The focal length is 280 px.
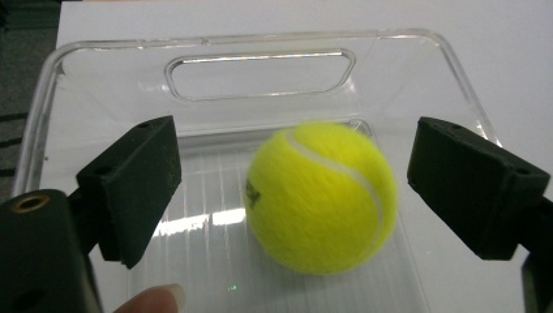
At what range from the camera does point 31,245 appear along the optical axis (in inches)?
2.07

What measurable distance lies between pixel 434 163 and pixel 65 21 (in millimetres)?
249

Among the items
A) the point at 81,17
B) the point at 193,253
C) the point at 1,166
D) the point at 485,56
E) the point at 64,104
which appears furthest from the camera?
the point at 1,166

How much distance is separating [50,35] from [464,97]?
1.25 m

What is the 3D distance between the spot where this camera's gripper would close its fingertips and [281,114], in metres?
0.08

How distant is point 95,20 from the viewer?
0.20 meters

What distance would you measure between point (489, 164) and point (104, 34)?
0.24 m

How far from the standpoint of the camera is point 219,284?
0.14m

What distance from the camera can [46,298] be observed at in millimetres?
44

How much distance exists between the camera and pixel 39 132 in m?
0.10

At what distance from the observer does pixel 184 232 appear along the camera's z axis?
0.15 metres

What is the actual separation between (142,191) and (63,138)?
13.0 cm

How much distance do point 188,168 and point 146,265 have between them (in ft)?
0.18

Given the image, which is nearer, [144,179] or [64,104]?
[144,179]

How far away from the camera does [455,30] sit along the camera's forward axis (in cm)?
24.0

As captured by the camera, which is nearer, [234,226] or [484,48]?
[234,226]

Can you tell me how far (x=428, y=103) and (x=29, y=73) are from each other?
3.829ft

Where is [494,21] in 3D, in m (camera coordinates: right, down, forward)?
(0.195, -0.121, 0.250)

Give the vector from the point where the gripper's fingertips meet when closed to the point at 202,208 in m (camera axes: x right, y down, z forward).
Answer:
(-0.046, 0.034, 0.052)

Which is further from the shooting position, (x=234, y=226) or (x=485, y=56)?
(x=485, y=56)

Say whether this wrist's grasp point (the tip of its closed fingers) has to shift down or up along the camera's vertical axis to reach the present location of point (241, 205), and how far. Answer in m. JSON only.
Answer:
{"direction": "down", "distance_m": 0.033}

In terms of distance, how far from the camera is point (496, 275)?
0.526 ft

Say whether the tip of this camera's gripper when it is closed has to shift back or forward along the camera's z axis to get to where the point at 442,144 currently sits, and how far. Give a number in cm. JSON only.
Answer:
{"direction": "back", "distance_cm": 2.4}

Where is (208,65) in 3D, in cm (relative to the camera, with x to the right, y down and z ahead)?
(-4.8, -6.3, 19.6)

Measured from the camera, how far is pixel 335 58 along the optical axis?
0.700 ft

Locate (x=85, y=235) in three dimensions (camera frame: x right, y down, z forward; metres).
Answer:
(-0.045, 0.018, 0.066)

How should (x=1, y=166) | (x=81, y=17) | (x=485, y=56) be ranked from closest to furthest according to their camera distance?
(x=81, y=17)
(x=485, y=56)
(x=1, y=166)
